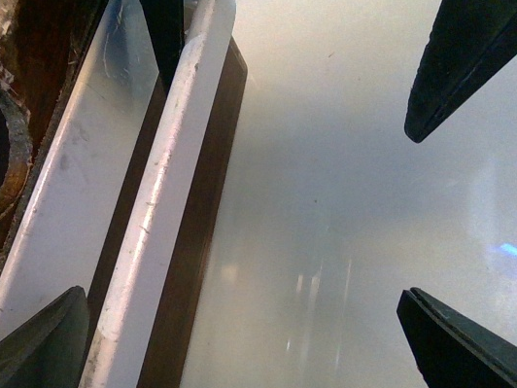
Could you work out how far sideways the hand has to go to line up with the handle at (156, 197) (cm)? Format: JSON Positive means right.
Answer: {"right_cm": -2.1}
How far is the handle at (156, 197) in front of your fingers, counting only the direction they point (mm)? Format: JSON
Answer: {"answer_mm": 14}
